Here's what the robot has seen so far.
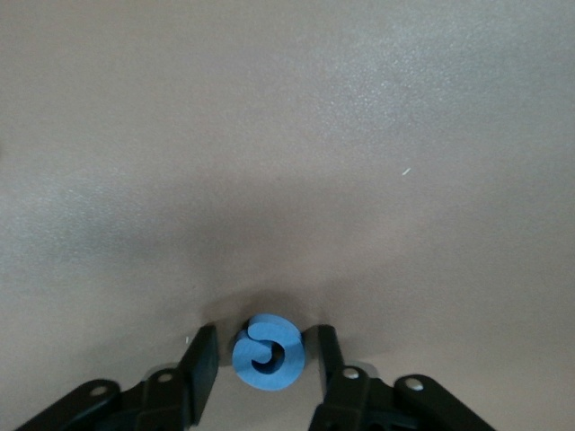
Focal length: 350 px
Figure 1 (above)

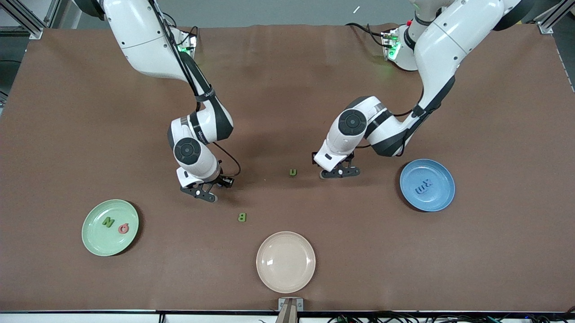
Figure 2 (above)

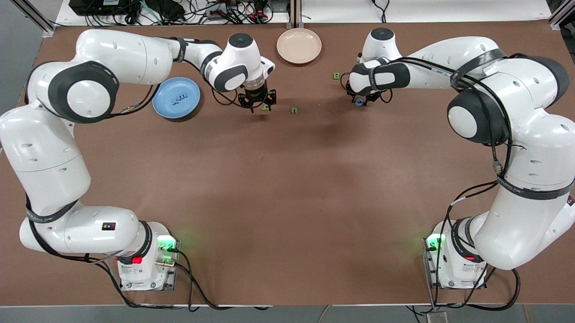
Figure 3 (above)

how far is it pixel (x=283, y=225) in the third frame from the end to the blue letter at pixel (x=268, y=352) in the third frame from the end Approx. 5.4 centimetres
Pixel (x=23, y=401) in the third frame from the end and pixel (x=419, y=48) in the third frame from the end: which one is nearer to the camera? Pixel (x=419, y=48) in the third frame from the end
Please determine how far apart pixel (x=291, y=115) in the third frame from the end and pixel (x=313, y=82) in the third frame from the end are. Approx. 1.6 centimetres
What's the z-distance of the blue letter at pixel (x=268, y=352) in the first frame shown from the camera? Approx. 14.6 centimetres
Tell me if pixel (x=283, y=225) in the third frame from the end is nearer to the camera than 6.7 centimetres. No
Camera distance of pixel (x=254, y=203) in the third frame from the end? Approx. 14.4 centimetres
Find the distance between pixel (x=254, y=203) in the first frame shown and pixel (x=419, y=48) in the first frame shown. Approx. 9.0 centimetres
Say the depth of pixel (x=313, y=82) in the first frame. Approx. 13.7 centimetres
